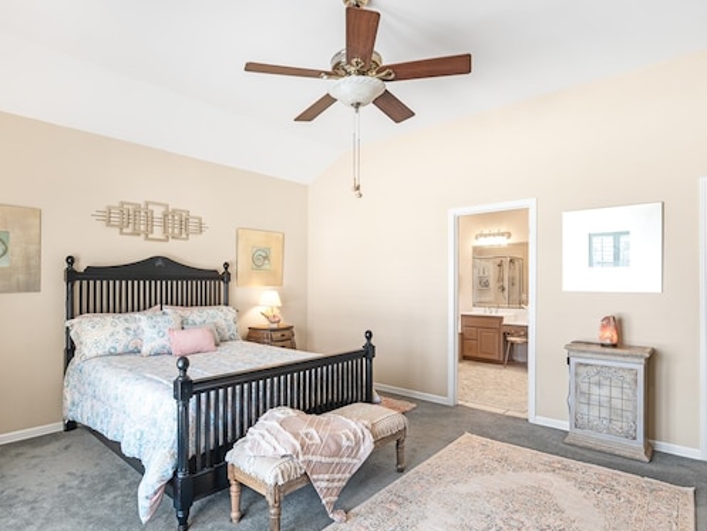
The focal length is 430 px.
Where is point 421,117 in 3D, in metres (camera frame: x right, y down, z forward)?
(0.72, -1.58, 4.69)

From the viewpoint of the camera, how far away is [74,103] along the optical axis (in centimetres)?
370

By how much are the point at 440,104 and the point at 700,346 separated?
119 inches

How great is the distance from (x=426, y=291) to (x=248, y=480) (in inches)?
122

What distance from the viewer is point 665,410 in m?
3.54

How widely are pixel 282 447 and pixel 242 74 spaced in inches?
116

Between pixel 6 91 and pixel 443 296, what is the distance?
4.35 m

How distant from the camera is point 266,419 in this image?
255 centimetres

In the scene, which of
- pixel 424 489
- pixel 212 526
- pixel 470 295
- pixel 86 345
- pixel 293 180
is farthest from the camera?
pixel 470 295

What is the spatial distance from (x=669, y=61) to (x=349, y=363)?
346cm

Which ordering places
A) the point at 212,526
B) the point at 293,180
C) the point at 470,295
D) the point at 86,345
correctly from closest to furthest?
the point at 212,526, the point at 86,345, the point at 293,180, the point at 470,295

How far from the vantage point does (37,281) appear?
368cm

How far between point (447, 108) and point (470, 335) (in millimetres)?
3872

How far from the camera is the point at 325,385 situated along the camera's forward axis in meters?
3.27

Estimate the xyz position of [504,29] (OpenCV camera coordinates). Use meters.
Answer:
(1.03, -1.61, 3.03)

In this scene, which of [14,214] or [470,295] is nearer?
[14,214]

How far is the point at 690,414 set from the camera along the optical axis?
3.43 metres

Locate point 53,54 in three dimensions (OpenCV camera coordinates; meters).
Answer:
(-2.28, -1.60, 3.26)

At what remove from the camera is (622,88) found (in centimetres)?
372

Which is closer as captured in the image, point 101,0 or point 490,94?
point 101,0

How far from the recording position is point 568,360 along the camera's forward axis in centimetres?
377

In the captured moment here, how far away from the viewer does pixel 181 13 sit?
278cm

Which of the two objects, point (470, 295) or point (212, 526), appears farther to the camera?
point (470, 295)
